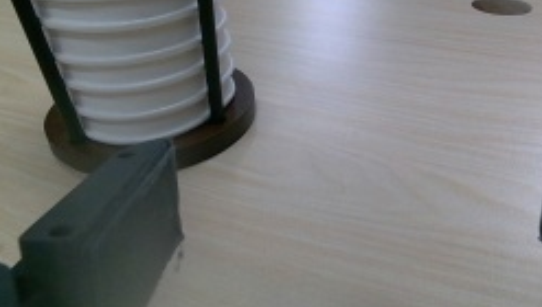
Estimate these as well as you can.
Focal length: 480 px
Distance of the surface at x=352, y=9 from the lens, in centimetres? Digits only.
39.7
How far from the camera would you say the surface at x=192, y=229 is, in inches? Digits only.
7.6
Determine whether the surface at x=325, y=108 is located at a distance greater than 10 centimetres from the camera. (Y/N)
Y
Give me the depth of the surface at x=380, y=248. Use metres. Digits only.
0.175
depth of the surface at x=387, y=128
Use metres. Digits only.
0.241
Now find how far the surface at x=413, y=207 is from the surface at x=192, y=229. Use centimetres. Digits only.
8.9
